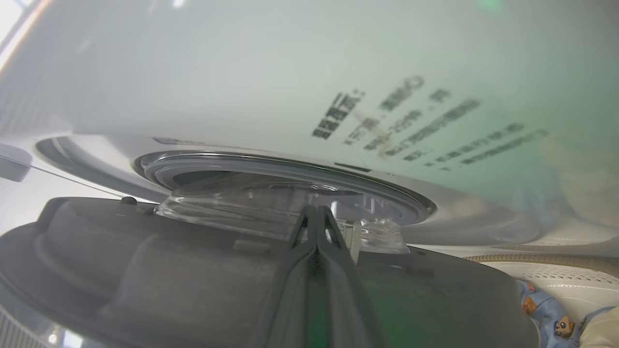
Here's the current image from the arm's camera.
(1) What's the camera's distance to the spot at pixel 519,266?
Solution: 33.5 centimetres.
